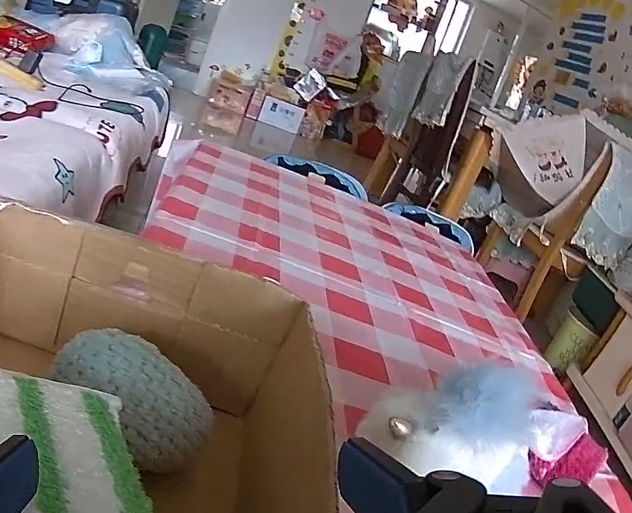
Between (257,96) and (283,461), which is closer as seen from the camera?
(283,461)

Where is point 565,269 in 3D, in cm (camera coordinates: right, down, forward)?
(98.0, 2.7, 200.5)

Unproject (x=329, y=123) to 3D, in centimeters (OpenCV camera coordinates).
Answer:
(12.5, -103.0, 422.9)

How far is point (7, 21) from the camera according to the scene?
148.6 centimetres

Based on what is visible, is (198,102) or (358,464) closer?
(358,464)

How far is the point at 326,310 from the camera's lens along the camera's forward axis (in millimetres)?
572

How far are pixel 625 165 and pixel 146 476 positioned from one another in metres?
1.985

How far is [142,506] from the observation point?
6.21 inches

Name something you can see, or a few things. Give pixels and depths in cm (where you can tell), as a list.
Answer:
- green-and-white striped cloth (49, 464)
- pale blue knitted ball (140, 404): 24.5 cm

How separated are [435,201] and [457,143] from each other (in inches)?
10.36

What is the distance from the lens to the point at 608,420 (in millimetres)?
1538

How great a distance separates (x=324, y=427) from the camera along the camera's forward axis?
21.9 centimetres

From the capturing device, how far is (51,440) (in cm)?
16.2

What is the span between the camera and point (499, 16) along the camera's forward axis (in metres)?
5.127

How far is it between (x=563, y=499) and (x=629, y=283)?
206.1 centimetres

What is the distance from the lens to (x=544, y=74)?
3154 mm

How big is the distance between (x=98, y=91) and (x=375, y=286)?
1082mm

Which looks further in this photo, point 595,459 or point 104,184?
point 104,184
